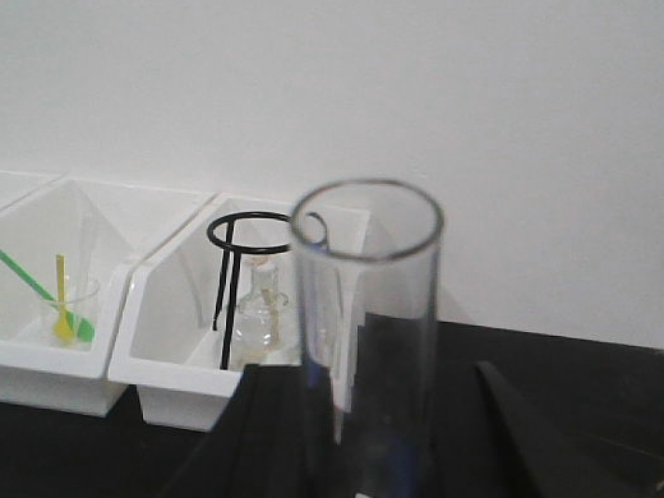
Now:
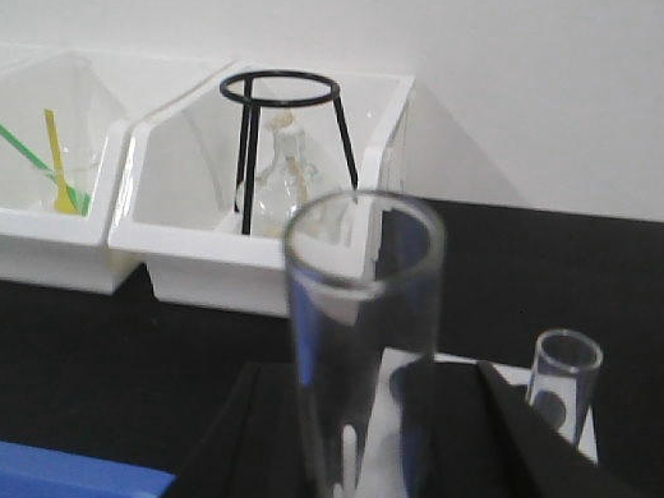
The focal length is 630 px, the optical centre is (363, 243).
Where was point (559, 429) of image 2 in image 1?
out of view
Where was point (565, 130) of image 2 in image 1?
[501, 261]
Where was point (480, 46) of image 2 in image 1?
[429, 191]
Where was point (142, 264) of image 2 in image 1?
[132, 387]
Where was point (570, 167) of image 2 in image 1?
[507, 291]
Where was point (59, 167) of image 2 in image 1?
[62, 299]
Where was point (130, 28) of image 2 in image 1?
[126, 164]
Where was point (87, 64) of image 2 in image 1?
[85, 193]
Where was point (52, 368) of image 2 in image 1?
[54, 489]
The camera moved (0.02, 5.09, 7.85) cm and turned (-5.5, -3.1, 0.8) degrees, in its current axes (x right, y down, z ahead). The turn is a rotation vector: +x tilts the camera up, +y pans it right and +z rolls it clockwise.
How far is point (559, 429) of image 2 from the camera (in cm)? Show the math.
In image 1: out of view, so can't triangulate
Depth ~ 25.7 cm
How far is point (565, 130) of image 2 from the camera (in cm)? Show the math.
In image 1: (501, 261)
Lens distortion: small
Without the rotation = (501, 261) rotated by (5.5, 3.1, -0.8) degrees = (537, 198)
Disparity in y = 198 - 130 = 68 px
Pixels from centre = 198 - 243 = -45 px
Depth = (focal length * move down - pixels from centre * move ahead) / disparity = (630 * 5.09 - (-45) * 7.85) / 68 = (3206.7 - (-353.25)) / 68 = 3559.95 / 68 = 52.4 cm
